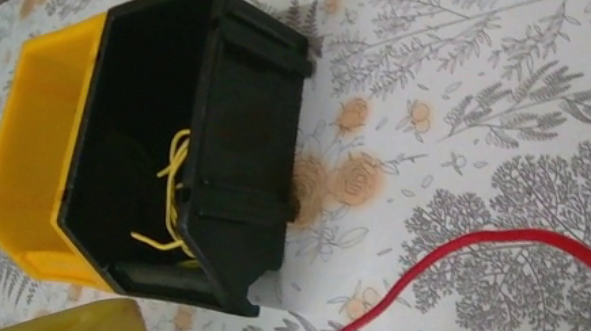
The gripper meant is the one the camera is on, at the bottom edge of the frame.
The separation between the fingertips and the black plastic bin at (x=226, y=94) measures 20.5 cm.
The camera's distance to the yellow plastic bin at (x=33, y=155) comes out to 40.4 cm.
With respect to the fingers, the yellow plastic bin at (x=33, y=155) is located on the left.
